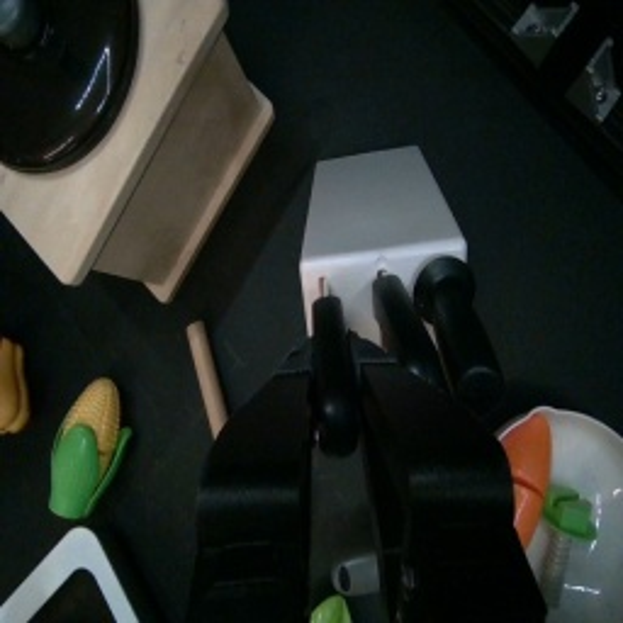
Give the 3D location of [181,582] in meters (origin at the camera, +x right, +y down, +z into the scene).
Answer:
(-0.108, 0.168, 0.309)

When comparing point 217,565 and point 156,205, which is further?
point 156,205

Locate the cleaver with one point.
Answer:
[334,380]

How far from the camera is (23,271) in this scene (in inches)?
14.04

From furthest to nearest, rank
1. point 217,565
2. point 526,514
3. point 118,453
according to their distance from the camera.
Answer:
point 118,453 > point 526,514 > point 217,565

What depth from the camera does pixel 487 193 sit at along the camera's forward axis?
0.967ft

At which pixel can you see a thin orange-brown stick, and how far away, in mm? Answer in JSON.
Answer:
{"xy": [205, 380], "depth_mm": 300}

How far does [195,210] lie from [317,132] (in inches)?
4.37

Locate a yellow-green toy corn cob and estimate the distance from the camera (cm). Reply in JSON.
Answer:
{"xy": [86, 444], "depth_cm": 28.7}

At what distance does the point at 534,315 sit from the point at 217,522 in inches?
11.08

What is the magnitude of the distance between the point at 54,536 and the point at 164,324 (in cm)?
16.9

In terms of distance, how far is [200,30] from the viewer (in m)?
0.21

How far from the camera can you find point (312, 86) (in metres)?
0.32

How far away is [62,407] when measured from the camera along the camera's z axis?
13.33 inches

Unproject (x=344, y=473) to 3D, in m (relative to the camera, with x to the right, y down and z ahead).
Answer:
(0.024, 0.095, 0.296)

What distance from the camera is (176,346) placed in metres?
0.33

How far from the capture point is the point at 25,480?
0.34 m

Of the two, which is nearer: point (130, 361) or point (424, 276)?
point (424, 276)

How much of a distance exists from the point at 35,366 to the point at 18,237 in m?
0.10

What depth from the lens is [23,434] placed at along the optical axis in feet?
1.13
